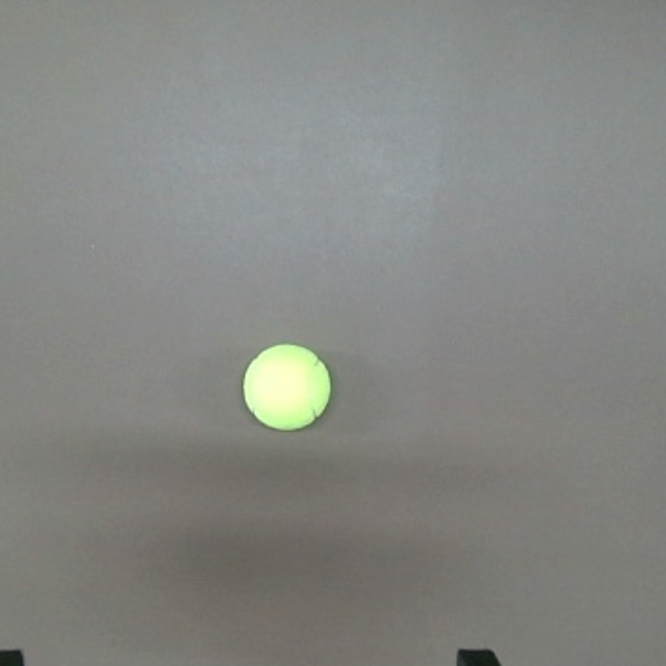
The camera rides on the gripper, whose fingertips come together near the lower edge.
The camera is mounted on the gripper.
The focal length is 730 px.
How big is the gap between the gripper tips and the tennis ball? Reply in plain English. approx 385 mm
